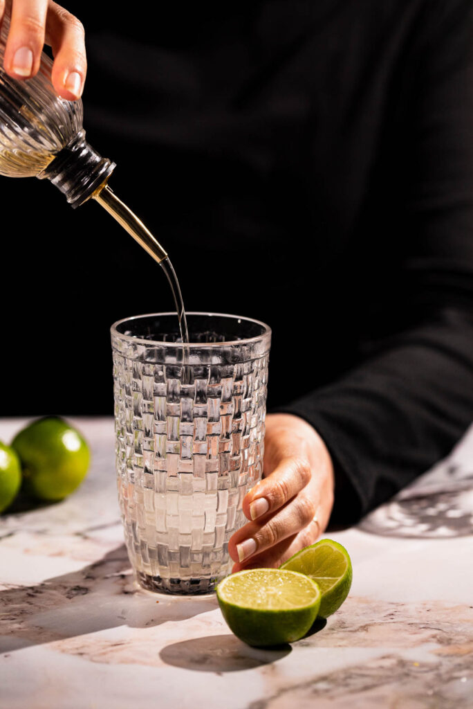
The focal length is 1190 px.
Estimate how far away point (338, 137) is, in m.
0.977
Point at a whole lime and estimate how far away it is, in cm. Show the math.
Pixel: (52, 458)
Edge pixels: (41, 418), (61, 499)
Span in the image = √((61 - 41)² + (499 - 418)²) = 83 px
Real span ≈ 5.1 cm
Distance = focal length · real span / span in the image = 1190 · 5.1 / 83 = 73.1 cm
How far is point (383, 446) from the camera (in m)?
0.754
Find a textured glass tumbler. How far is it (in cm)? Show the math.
Pixel: (187, 440)
Edge pixels: (177, 591), (196, 313)
Span in the image = √((196 - 177)² + (591 - 313)²) = 279 px
Real span ≈ 14.1 cm
Distance = focal length · real span / span in the image = 1190 · 14.1 / 279 = 60.1 cm
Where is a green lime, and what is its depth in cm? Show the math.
Pixel: (268, 606)
Edge pixels: (218, 601), (318, 608)
Span in the image = √((318 - 218)² + (608 - 601)²) = 100 px
Real span ≈ 4.6 cm
Distance = focal length · real span / span in the image = 1190 · 4.6 / 100 = 54.7 cm
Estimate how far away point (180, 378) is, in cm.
58.6
